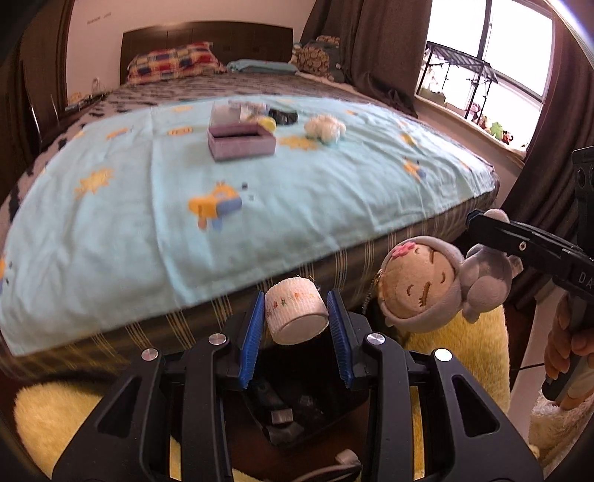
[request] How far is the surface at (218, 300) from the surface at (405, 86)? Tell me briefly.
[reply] Approximately 60.0 inches.
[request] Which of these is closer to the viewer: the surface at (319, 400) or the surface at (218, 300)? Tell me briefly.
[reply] The surface at (218, 300), it seems.
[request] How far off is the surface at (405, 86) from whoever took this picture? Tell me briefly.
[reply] About 41.9 inches from the camera.
